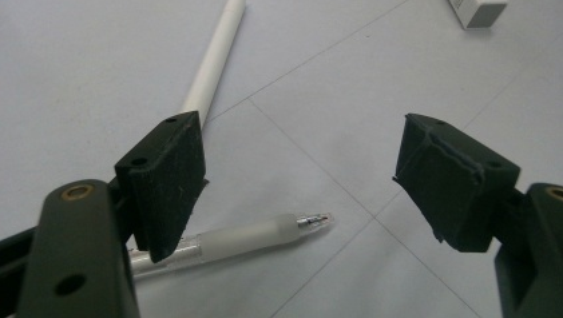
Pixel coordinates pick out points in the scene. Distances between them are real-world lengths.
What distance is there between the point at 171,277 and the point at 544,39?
262mm

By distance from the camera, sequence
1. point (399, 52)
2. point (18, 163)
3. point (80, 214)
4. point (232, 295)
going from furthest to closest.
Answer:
point (399, 52) > point (18, 163) > point (232, 295) > point (80, 214)

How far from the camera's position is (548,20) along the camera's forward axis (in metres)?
0.200

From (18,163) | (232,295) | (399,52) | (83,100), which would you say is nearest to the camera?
(232,295)

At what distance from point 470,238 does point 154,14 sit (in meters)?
0.227

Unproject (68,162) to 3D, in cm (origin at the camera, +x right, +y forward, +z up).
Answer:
(-10.5, 14.2, -0.2)

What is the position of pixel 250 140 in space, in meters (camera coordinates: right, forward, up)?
(-0.016, 0.149, 0.009)

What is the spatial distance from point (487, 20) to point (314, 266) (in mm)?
195

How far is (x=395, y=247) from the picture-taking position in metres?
0.122

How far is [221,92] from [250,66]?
2.7cm

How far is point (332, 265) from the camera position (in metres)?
0.118

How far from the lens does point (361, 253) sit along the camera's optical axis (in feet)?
0.396

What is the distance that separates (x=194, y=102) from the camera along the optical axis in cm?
15.2

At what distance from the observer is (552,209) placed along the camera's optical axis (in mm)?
61

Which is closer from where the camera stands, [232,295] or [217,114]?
[232,295]

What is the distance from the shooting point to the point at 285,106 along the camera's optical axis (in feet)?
0.529

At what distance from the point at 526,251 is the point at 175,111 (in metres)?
0.155

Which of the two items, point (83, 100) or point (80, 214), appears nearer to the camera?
point (80, 214)

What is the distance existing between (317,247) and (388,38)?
0.484 feet

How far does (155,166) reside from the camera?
2.83 inches

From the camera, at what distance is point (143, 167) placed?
0.071m

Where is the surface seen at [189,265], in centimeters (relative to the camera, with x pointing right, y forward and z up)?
(-3.6, 11.3, -4.2)
